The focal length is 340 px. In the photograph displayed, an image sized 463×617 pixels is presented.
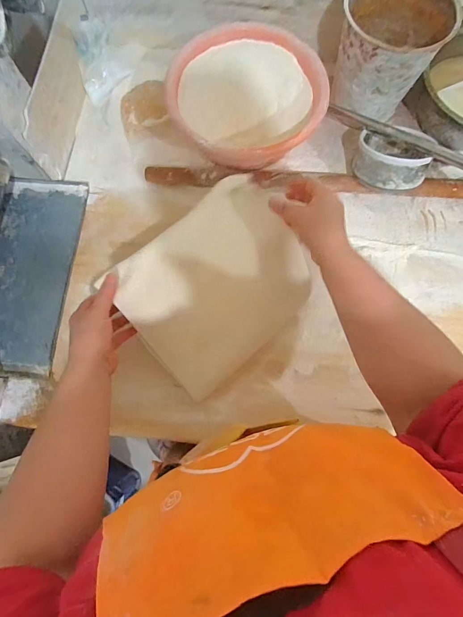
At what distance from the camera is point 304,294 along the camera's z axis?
0.537 meters

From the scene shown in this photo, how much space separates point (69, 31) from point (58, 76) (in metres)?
0.092

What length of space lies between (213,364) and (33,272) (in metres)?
0.363

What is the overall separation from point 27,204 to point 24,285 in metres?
0.158

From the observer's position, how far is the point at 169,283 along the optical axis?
0.487m

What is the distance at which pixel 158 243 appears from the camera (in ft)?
1.576

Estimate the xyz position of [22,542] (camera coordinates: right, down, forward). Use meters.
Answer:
(-0.184, 0.206, 0.295)

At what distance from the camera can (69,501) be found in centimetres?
32.9

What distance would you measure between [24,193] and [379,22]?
27.51 inches

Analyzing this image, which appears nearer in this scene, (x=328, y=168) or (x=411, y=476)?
(x=411, y=476)

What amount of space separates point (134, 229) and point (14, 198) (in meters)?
0.239

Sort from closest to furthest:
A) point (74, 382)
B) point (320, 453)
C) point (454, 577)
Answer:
1. point (454, 577)
2. point (320, 453)
3. point (74, 382)

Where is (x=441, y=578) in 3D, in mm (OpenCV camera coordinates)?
(104, 134, 167)

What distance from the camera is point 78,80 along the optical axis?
0.657 meters

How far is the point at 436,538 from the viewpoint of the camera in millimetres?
190

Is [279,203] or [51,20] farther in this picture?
[51,20]

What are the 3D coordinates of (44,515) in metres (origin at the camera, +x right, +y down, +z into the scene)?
(-0.174, 0.193, 0.313)

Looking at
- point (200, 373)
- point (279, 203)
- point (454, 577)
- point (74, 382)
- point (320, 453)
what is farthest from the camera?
point (200, 373)

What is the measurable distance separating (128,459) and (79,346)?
1002 mm

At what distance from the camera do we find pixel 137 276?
0.470m

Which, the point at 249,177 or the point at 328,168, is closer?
the point at 249,177

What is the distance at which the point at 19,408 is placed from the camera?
0.543m

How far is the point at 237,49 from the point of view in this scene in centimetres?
59.2
